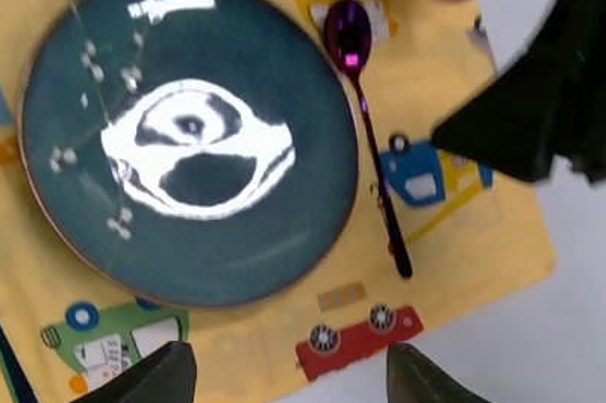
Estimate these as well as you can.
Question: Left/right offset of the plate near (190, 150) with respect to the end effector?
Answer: 7.1 cm to the left

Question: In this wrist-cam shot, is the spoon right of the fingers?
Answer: yes

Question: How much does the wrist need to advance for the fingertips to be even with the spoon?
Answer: 33.2 cm

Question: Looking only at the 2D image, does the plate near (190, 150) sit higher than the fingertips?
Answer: yes

